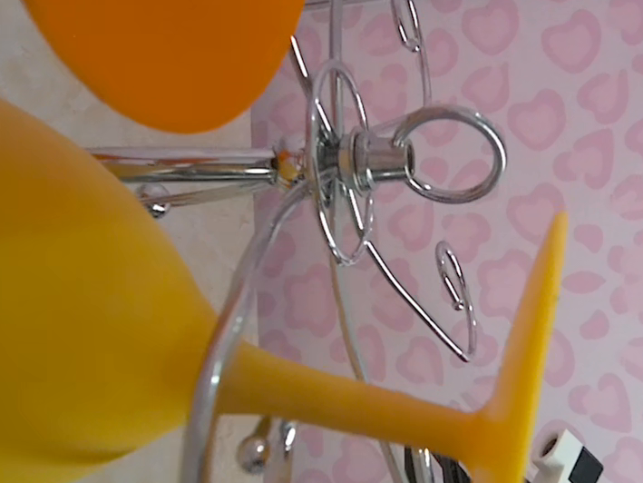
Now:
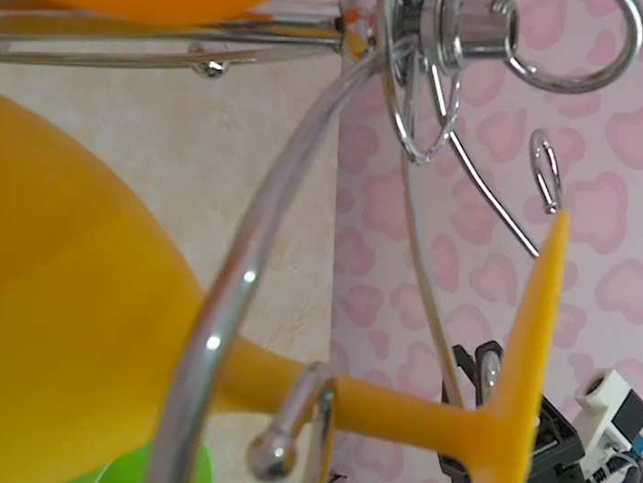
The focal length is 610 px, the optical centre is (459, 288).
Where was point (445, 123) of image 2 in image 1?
[363, 234]
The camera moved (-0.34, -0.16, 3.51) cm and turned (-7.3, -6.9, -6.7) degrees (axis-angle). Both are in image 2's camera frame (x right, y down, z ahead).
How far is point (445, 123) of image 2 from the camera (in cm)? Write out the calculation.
Same point in image 1: (363, 234)
Lens distortion: small, but non-square pixels can throw off triangulation
Depth ≈ 16.4 cm
